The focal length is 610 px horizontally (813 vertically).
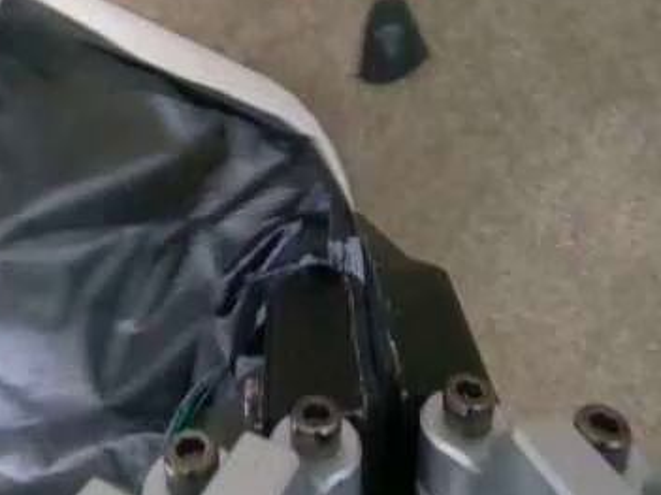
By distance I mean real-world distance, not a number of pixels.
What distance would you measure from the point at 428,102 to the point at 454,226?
0.06 metres

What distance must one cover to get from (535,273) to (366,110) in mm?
128

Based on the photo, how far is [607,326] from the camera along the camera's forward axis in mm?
344

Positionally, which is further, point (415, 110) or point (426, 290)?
point (415, 110)

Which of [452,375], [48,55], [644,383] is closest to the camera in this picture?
[452,375]

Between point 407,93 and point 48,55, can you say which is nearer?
point 48,55

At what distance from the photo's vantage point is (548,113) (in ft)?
1.15

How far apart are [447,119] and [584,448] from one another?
307 mm

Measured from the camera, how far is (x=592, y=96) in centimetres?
34.2

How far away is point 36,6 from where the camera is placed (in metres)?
0.15

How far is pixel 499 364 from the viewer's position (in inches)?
14.55

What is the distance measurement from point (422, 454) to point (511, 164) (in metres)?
0.29

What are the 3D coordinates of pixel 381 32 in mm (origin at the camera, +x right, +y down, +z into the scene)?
(31, -101, 390)

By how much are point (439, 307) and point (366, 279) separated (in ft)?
0.05

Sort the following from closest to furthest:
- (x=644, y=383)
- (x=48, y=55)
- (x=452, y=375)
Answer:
(x=452, y=375) → (x=48, y=55) → (x=644, y=383)

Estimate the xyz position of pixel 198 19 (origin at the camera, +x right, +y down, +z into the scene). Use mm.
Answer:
(-99, -127, 449)

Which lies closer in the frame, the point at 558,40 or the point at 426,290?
the point at 426,290

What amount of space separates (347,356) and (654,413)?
0.29m

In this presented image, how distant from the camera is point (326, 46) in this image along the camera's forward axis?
40.7 centimetres

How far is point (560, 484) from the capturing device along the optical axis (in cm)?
7.5

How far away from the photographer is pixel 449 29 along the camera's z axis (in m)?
0.37

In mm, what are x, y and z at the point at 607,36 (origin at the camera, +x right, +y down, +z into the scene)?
(146, -84, 338)

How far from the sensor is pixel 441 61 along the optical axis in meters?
0.38
